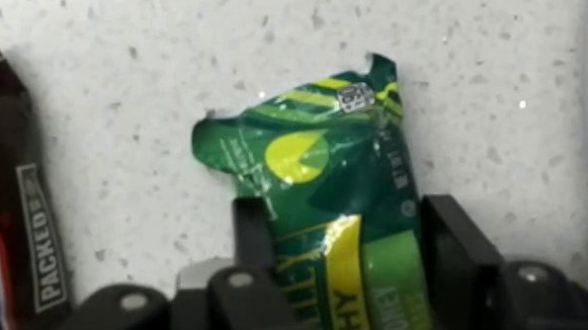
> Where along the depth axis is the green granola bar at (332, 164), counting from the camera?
16.5 cm
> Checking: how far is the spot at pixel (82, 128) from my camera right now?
18.5 cm
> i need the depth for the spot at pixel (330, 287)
16.4 cm
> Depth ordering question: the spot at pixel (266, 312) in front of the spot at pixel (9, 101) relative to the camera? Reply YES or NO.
YES
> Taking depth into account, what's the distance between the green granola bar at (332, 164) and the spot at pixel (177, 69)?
5.0 cm
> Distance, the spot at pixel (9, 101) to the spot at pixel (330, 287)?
8.9 cm
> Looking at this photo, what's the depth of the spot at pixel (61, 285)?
18.1 cm
